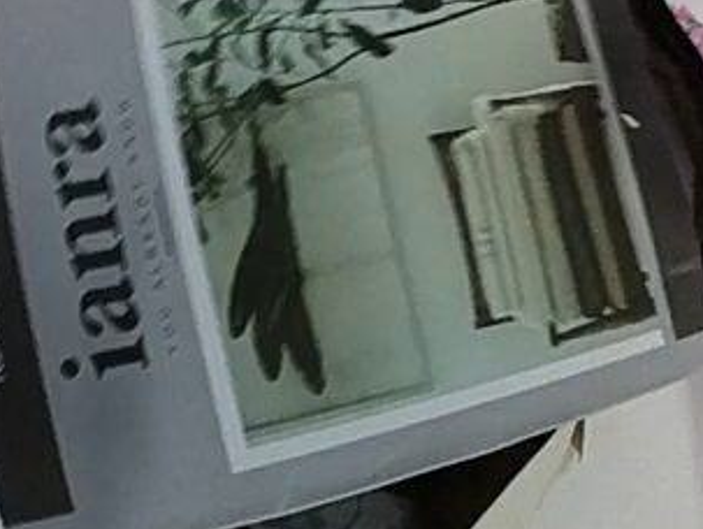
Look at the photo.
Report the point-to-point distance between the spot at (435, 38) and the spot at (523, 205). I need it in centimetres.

5.4

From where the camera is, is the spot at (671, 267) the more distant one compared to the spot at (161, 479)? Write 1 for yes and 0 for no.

1

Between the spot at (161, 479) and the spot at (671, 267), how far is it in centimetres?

16.7

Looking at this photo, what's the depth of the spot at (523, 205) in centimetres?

22.6

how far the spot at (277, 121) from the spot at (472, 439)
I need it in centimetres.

10.1

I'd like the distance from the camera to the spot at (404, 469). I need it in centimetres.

20.6

